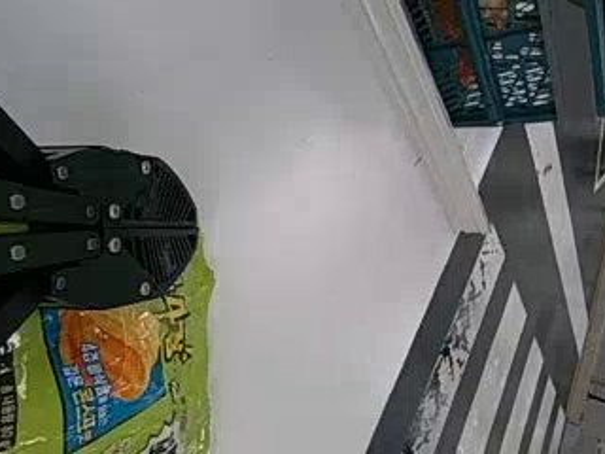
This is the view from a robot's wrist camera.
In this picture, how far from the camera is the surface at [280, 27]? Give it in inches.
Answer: Estimated at 11.3 inches.
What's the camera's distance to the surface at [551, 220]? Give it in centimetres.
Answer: About 355.0 centimetres from the camera.
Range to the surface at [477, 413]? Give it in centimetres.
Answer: The camera is 270.9 centimetres from the surface at [477, 413].
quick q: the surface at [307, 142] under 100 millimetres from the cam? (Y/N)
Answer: N.
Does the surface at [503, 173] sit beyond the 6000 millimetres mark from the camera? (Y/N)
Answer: N.
